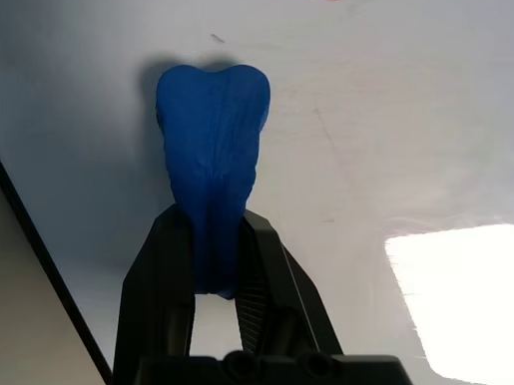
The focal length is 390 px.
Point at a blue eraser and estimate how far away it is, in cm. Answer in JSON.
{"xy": [212, 112], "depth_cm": 12.5}
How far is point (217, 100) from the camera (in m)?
0.13
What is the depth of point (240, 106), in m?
0.12
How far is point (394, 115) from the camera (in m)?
0.15
